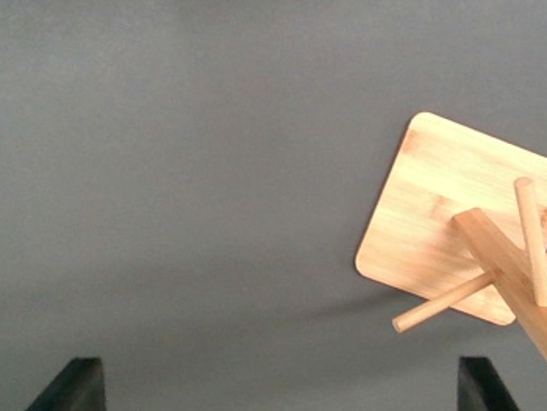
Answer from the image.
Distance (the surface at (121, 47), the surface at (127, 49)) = 6 mm
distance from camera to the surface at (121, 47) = 546 mm
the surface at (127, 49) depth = 546 mm
